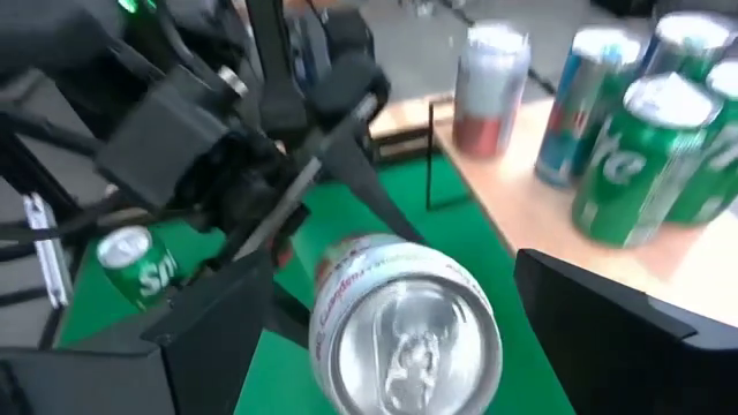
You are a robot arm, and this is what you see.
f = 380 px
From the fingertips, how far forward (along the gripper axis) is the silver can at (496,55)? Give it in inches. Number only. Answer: 10.1
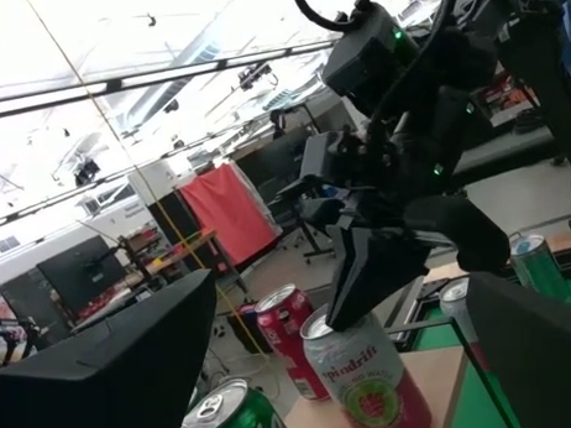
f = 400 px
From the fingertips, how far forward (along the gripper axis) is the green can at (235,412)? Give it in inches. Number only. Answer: 4.3
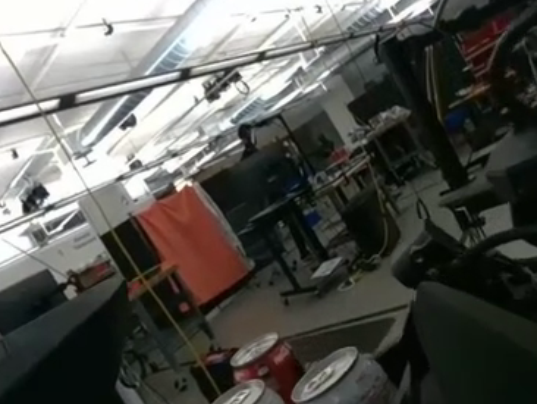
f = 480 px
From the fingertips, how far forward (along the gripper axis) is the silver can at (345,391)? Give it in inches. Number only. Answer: 5.6
